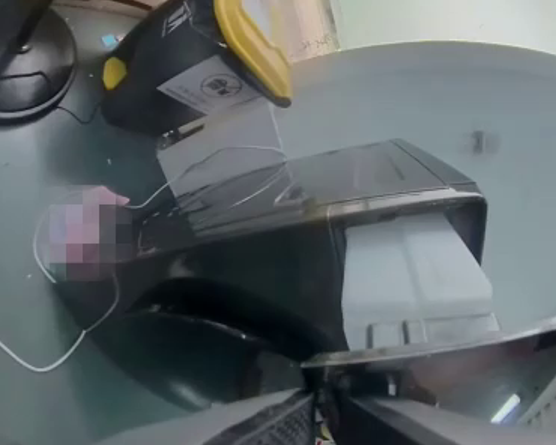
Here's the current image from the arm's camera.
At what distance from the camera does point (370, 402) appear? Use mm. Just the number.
72

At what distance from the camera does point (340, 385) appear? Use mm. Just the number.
82

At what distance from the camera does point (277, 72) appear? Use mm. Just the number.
650

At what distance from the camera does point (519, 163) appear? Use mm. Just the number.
609

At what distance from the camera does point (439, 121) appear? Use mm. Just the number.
692

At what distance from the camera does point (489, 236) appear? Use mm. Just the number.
738

